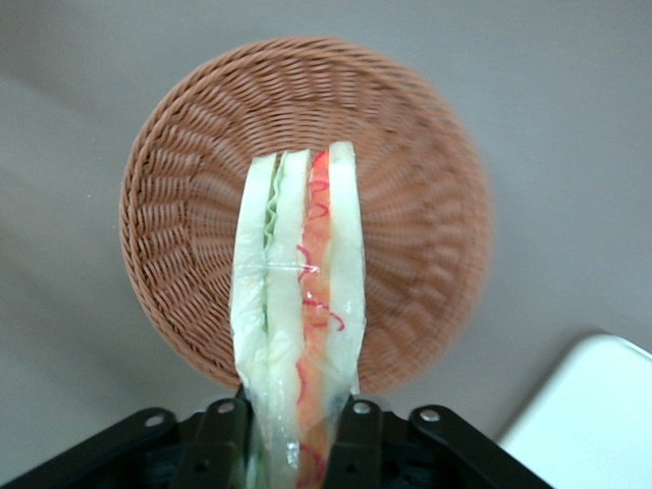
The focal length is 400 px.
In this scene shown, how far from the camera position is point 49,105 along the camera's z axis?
0.36 metres

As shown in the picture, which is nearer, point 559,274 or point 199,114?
point 199,114

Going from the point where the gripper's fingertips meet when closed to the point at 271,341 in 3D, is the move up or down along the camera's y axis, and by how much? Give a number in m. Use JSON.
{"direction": "up", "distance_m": 0.023}

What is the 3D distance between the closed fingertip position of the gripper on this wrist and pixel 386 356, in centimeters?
18.9

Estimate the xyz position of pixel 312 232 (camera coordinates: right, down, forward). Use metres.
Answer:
(-0.006, -0.006, 0.142)

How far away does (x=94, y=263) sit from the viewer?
387 mm

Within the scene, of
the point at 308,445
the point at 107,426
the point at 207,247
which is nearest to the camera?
the point at 308,445

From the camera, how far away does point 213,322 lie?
361mm

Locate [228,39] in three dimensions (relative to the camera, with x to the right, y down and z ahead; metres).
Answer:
(-0.085, -0.179, 0.334)

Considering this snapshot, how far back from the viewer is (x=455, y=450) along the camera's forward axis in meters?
0.10

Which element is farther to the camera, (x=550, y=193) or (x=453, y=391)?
(x=453, y=391)

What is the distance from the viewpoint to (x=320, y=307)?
0.429 ft

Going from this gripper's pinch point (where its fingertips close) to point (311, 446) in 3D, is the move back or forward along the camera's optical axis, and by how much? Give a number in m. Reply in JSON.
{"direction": "back", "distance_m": 0.048}

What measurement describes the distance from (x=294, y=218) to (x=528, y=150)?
0.27 metres

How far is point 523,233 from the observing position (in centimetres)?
34.7

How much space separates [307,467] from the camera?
113 mm

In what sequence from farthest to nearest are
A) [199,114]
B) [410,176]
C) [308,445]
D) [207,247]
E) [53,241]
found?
[53,241] → [207,247] → [410,176] → [199,114] → [308,445]

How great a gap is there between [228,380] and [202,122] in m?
0.22

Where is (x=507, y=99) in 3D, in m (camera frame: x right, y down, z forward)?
(0.148, -0.125, 0.325)

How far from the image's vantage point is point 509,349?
36.9 centimetres

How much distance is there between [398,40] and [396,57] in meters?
0.01

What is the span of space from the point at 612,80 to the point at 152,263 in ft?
1.34

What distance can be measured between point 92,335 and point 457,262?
365 millimetres

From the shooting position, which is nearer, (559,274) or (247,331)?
(247,331)

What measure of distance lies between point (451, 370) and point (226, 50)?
0.35 metres

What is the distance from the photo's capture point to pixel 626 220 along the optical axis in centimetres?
33.7

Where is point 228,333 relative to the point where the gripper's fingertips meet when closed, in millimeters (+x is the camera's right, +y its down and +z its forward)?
(-80, 24, 198)
